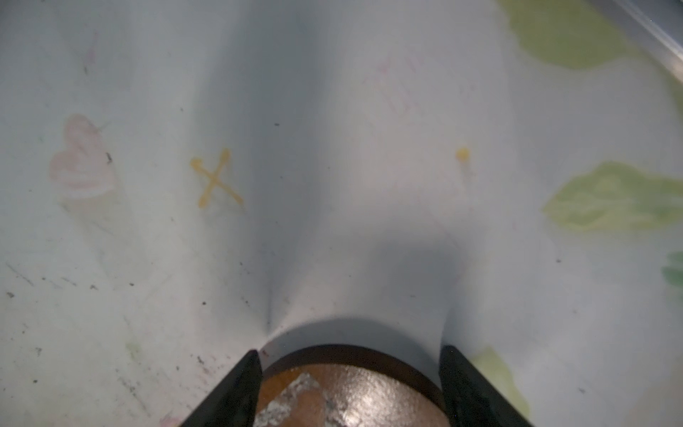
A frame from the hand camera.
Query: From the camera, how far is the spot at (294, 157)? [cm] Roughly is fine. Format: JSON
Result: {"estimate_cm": 9}
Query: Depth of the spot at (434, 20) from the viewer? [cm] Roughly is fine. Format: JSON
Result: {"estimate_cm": 8}
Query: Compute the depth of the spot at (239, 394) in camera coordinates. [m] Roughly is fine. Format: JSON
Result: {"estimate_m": 0.07}
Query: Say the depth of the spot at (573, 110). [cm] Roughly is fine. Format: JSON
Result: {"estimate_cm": 8}
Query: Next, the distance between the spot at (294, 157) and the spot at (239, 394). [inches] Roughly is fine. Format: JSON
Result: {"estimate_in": 3}
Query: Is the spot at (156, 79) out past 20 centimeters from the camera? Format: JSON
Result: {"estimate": false}
